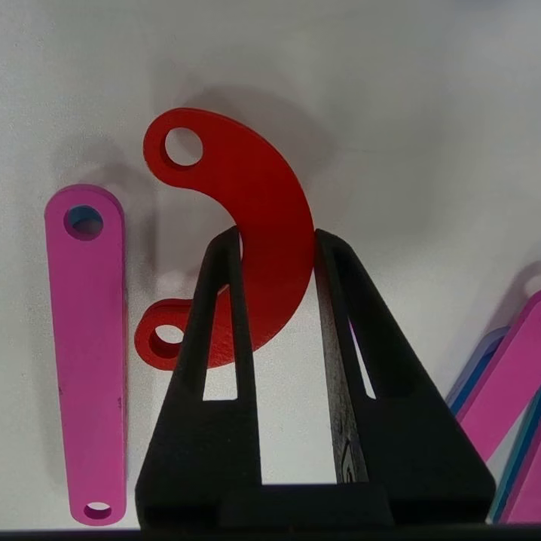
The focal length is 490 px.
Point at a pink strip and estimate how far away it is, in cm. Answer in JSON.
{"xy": [86, 252], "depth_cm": 13.0}
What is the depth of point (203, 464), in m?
0.07
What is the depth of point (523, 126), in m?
0.13
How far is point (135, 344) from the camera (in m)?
0.14
